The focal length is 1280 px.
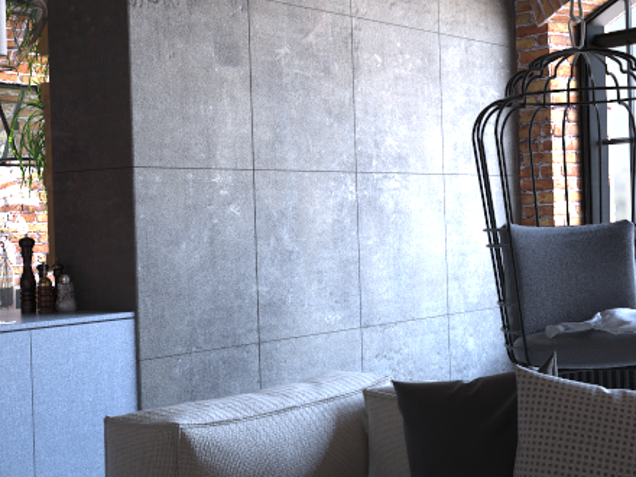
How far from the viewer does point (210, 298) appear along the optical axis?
15.5ft

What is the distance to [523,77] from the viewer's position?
15.0 ft

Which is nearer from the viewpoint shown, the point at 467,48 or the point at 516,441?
the point at 516,441

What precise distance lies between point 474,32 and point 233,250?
7.27 ft

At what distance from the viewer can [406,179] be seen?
588 cm

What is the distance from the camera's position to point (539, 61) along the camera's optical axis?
4.72 metres

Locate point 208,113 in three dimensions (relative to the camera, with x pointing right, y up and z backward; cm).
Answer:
(-41, 46, -473)

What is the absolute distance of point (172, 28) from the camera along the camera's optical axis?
4577 millimetres

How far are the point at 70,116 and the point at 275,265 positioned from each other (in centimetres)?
103

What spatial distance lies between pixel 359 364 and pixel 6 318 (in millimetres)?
1796

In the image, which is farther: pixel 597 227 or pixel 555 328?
pixel 597 227

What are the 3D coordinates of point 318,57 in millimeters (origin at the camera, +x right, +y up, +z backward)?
(2, 753, -5322)

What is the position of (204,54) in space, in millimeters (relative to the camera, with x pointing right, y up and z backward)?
(-421, 683, -4721)

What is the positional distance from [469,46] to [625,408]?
3.57 meters

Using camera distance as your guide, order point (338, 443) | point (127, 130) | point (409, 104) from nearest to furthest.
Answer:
point (338, 443) < point (127, 130) < point (409, 104)

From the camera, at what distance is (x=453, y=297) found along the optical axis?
20.3ft

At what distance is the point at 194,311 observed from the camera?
183 inches

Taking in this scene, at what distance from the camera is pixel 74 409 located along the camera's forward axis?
13.7 feet

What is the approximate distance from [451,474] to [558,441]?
0.32m

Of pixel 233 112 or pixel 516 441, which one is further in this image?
pixel 233 112

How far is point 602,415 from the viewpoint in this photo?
121 inches

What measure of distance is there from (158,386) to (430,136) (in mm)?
2154

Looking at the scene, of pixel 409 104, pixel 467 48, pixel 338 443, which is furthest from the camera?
pixel 467 48
